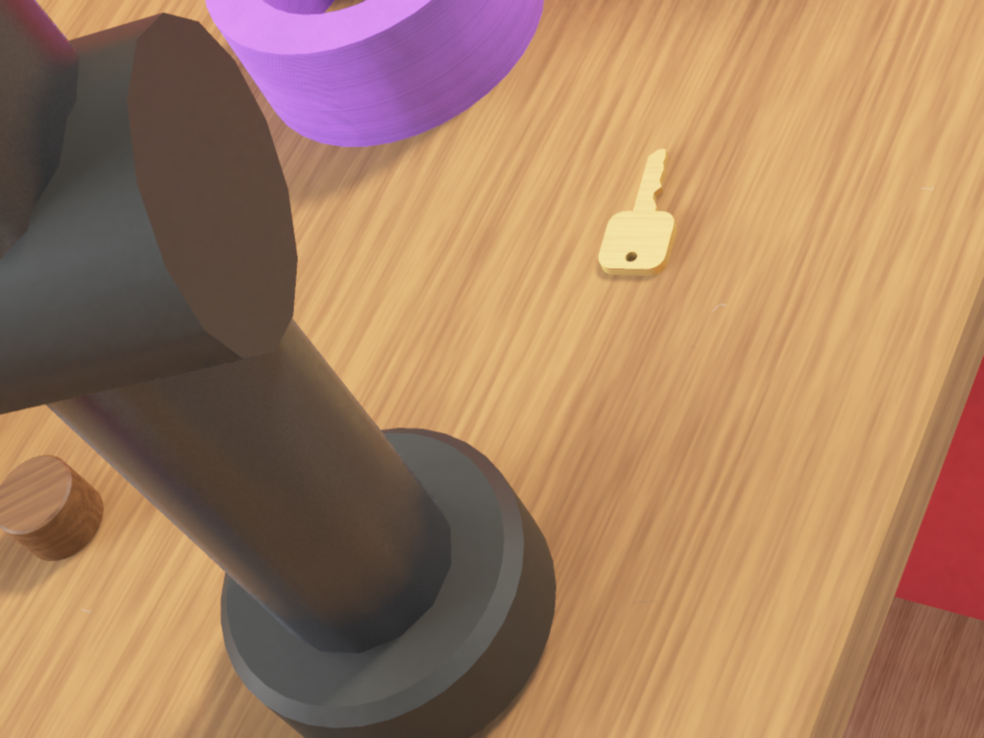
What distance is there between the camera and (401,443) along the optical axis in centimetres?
46.2

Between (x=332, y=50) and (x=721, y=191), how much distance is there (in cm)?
13.5

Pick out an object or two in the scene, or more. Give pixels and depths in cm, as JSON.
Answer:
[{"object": "key", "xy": [641, 229], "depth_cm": 51.4}]

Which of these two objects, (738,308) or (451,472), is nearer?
(451,472)

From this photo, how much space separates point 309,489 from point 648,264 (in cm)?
16.8

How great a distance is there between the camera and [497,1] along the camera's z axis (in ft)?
1.84

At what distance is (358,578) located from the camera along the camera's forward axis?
0.41 meters

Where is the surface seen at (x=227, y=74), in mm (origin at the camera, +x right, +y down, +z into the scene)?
(-53, -59, 333)

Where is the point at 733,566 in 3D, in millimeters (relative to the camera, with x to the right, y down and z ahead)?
(65, 53, 445)

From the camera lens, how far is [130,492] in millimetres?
535

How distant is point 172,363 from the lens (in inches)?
12.26

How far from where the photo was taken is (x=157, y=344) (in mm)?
303

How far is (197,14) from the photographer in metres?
0.66

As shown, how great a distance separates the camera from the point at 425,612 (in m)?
0.43

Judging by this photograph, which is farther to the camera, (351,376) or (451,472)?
(351,376)

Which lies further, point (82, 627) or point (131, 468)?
point (82, 627)

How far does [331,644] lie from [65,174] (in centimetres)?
17.6

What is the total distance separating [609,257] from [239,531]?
0.590 ft
